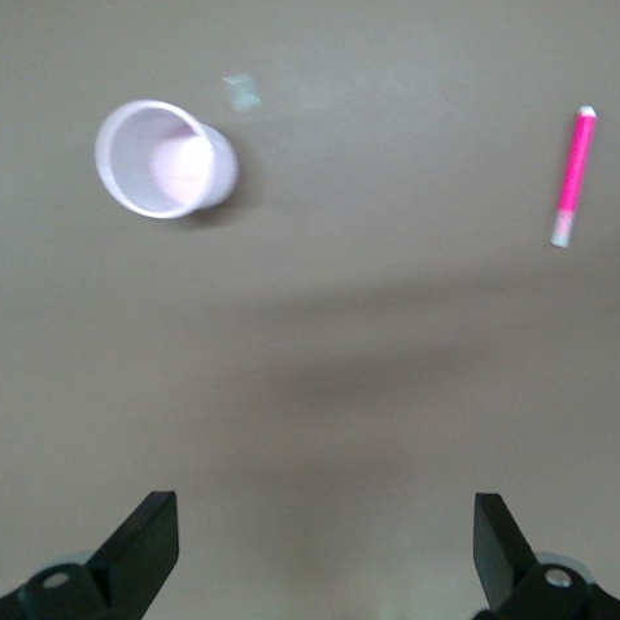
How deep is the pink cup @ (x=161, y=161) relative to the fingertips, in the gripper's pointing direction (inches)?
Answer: 12.6 inches along the approach axis.
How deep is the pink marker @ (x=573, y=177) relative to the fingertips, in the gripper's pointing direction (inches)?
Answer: 13.0 inches along the approach axis.
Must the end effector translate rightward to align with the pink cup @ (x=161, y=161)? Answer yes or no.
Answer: No.
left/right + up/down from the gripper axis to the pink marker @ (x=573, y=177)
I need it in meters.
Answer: Move the gripper 0.215 meters to the right and 0.165 meters up.
